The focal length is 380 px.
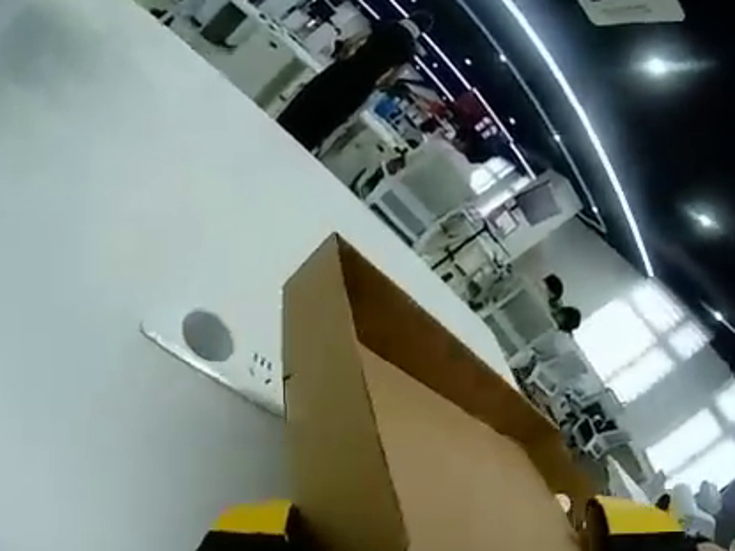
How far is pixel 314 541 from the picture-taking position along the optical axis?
84 millimetres

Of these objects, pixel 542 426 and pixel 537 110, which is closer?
pixel 542 426

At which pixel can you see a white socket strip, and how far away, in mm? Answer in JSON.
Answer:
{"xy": [215, 342], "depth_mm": 236}

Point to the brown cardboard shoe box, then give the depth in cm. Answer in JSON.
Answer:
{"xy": [365, 424], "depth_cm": 10.1}

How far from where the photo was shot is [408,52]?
7.039ft

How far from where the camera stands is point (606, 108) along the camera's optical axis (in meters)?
3.100

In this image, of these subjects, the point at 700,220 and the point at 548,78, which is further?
the point at 548,78

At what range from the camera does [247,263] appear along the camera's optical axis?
329 millimetres

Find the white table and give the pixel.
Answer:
(11,298)

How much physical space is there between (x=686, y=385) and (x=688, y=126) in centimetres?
324.3

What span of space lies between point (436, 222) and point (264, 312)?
7.044 ft

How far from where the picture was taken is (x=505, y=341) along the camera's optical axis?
283.6 cm

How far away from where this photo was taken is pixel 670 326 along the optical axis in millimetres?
3853

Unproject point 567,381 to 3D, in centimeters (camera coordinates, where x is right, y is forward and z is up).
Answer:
(202.0, 328.6, -104.6)

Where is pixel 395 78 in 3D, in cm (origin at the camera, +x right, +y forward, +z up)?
(13.2, 235.8, 138.3)

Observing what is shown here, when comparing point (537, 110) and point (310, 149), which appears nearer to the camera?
point (310, 149)

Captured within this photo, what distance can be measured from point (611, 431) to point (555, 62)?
4.067m

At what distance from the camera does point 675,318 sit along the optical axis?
3862mm

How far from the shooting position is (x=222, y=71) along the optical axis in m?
2.376

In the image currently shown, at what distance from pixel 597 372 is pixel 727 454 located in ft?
7.155
